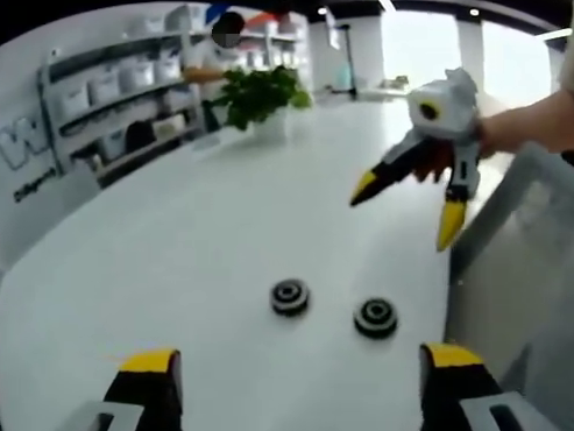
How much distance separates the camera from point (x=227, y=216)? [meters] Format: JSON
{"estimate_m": 0.463}
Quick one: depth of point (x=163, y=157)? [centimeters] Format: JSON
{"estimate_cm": 107.0}
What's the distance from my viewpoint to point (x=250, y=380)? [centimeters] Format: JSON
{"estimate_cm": 19.2}
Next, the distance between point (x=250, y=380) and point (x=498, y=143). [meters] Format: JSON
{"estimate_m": 0.390}
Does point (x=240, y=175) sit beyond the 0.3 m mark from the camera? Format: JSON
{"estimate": true}
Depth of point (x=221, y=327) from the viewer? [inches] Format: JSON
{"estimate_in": 9.8}
